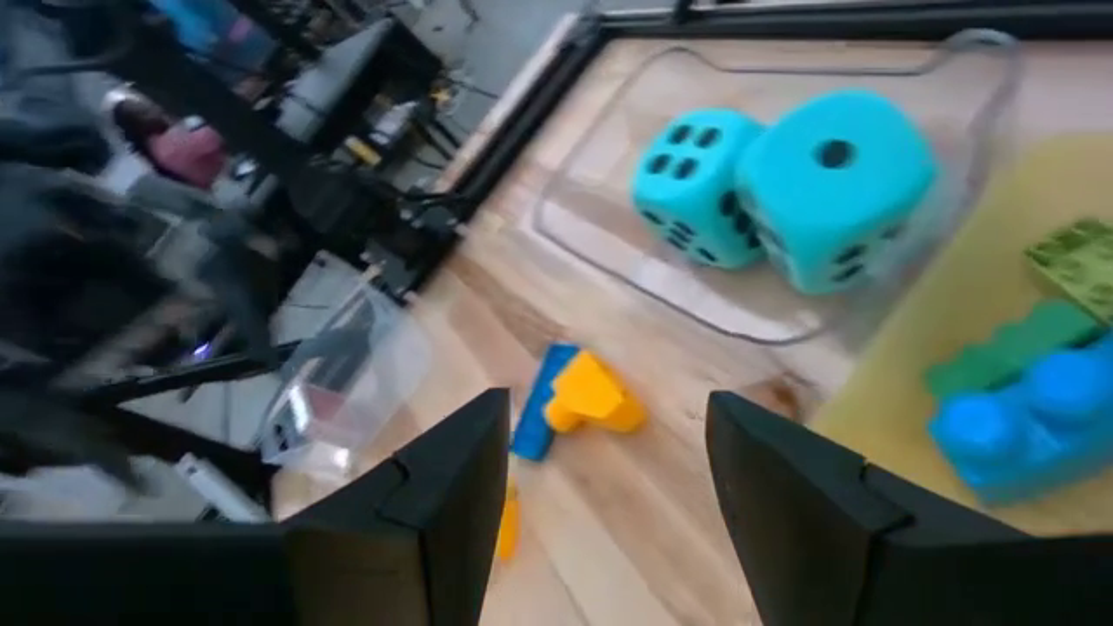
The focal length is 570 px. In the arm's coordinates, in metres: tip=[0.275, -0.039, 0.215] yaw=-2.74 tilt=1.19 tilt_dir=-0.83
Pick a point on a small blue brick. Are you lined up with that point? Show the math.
Small blue brick: pixel (531, 442)
Where the gripper would land if lowered vertically: (922, 624)
Offset right in the image ≈ -0.217 m
Offset up in the image ≈ 0.154 m
Image right, in the arm's axes = (cos(yaw), sin(yaw)) = (cos(-2.74), sin(-2.74)) = (-0.920, -0.391)
Image up, in the arm's axes = (-sin(yaw), cos(yaw)) = (0.391, -0.920)
Move = offset right × image right + offset up × image up = -0.217 × (-0.920, -0.391) + 0.154 × (0.391, -0.920) = (0.260, -0.057) m
Goal = tip + move = (0.275, -0.039) + (0.260, -0.057) = (0.535, -0.096) m
Length of the move = √(0.260² + (-0.057)²) = 0.266 m
Lined up (within 0.02 m)? 0.266 ≥ 0.02, so no
